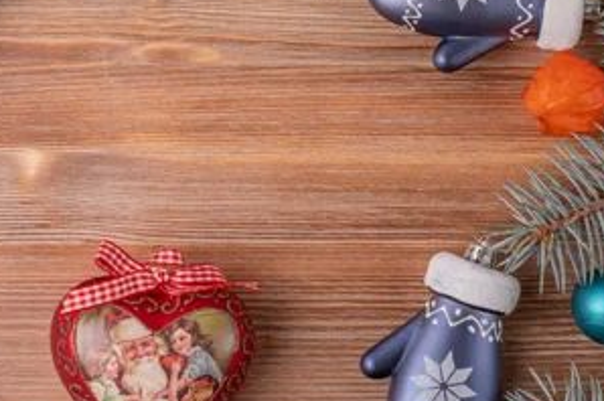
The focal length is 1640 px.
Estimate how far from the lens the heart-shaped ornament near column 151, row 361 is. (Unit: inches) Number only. 28.4
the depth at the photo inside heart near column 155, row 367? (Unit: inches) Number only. 28.4
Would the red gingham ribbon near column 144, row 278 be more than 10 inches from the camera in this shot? Yep
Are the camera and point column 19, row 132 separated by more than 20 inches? Yep
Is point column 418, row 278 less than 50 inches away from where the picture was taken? Yep
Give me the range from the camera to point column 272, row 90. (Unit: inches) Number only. 30.0
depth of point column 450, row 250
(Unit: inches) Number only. 29.9
